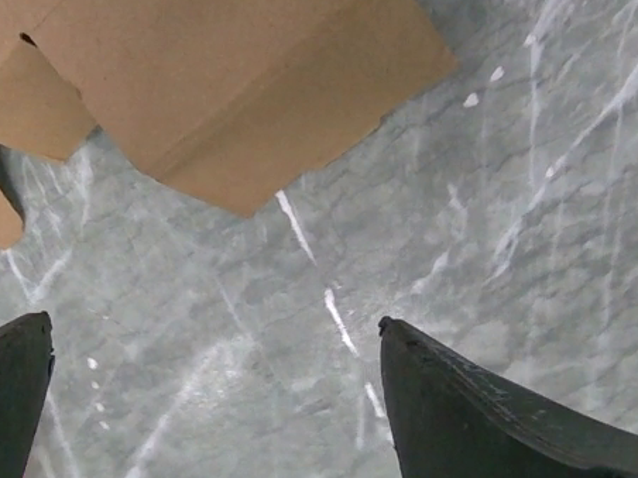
(1) quick q: the box @ (205, 27) under 9 centimeters from the cam?
Solution: nope
(2) Is it point (580, 110) or point (388, 451) that's farther from the camera? Reply in plain English.
Solution: Out of point (580, 110) and point (388, 451), the one further from the camera is point (388, 451).
(3) How much farther than point (429, 184) is point (102, 477) from the camera? Reply in plain English.
Solution: The depth of point (102, 477) minus the depth of point (429, 184) comes out to 4.3 centimeters.
(4) If you stretched a string from the box @ (205, 27) straight to point (429, 184), how long would it be? Reply in plain English.
Solution: Straight-line distance, the box @ (205, 27) to point (429, 184): 9.4 centimeters.
(5) Compared with point (384, 19), is point (582, 144) farther from the camera?
Solution: yep
